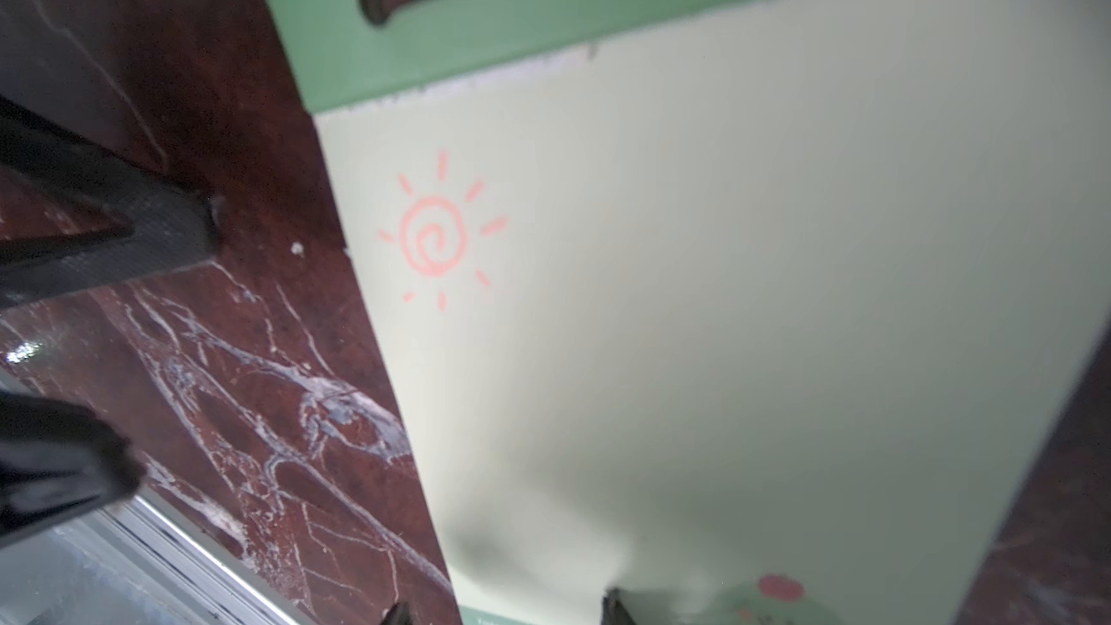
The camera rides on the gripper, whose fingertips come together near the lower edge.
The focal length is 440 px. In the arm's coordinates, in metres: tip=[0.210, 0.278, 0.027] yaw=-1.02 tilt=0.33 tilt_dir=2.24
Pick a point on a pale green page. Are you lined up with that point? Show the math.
Pale green page: at (744, 260)
Where the gripper would land: (518, 590)
Gap right in the image ≈ 0.029 m
Gap up in the image ≈ 0.075 m
Image right, in the arm's axes = (cos(yaw), sin(yaw)) = (cos(-1.02), sin(-1.02)) = (0.523, -0.852)
Image up, in the arm's axes = (-sin(yaw), cos(yaw)) = (0.852, 0.523)
Move = gap right × image right + gap up × image up = 0.029 × (0.523, -0.852) + 0.075 × (0.852, 0.523) = (0.079, 0.015) m
New position = tip + move = (0.210, 0.278) + (0.079, 0.015) = (0.289, 0.293) m
Distance to move = √(0.079² + 0.015²) = 0.080 m
Lined up (within 0.02 m)? 0.080 ≥ 0.02, so no
